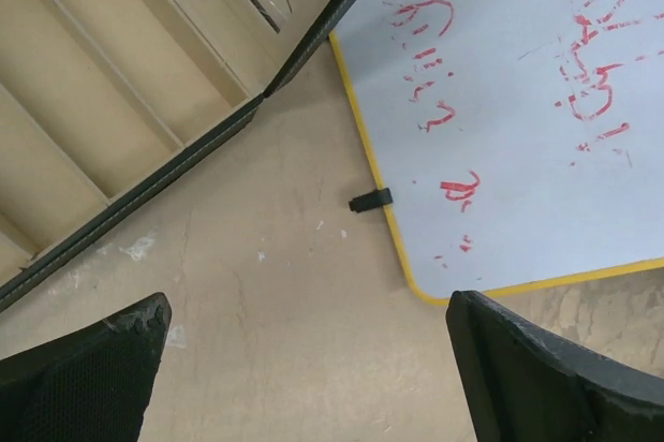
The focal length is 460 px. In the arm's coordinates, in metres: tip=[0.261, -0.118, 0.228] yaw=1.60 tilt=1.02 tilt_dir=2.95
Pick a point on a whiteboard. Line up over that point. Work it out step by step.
Whiteboard: at (570, 86)
Where the gripper would land: (233, 297)
Offset right in the image: about 0.190 m
Offset up in the image: about 0.135 m
Image right, in the arm's axes = (cos(yaw), sin(yaw)) = (cos(1.60), sin(1.60)) = (-0.029, 1.000)
Image up, in the arm's axes = (-sin(yaw), cos(yaw)) = (-1.000, -0.029)
Move = offset right * image right + offset up * image up = 0.190 * (-0.029, 1.000) + 0.135 * (-1.000, -0.029) = (-0.141, 0.186) m
Target = tip + move = (0.261, -0.118) + (-0.141, 0.186) = (0.120, 0.068) m
Distance to move = sqrt((-0.141)^2 + 0.186^2) = 0.233 m
Lined up before the move (within 0.02 m)? 0.233 >= 0.02, so no
